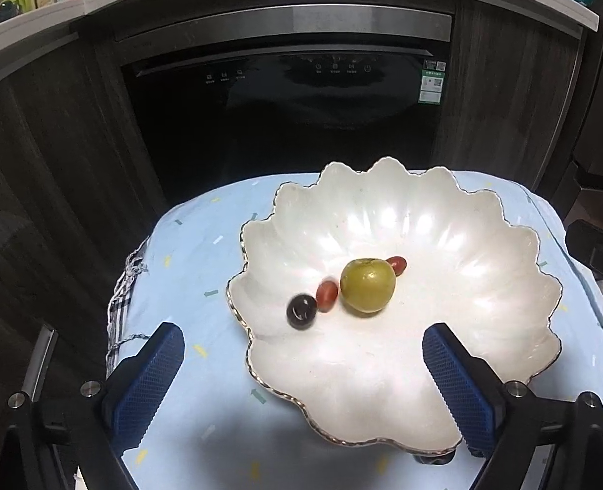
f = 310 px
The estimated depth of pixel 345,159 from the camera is 0.573 metres.
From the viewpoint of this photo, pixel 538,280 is 0.211 metres away.
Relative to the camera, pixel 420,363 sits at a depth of 0.224 metres.
